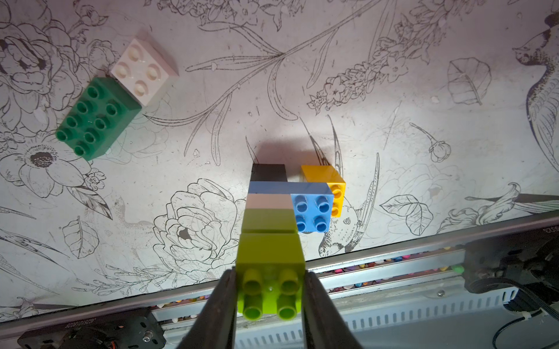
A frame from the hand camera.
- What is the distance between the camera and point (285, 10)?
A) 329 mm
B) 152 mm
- B)
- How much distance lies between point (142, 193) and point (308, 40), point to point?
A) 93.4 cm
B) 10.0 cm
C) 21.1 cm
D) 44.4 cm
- C)
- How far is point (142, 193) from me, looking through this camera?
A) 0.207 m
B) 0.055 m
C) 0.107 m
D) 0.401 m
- A)
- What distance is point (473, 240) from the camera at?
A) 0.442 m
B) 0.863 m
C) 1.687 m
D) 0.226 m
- D)
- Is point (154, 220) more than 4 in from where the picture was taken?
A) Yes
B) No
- A)
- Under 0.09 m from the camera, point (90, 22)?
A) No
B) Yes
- A)
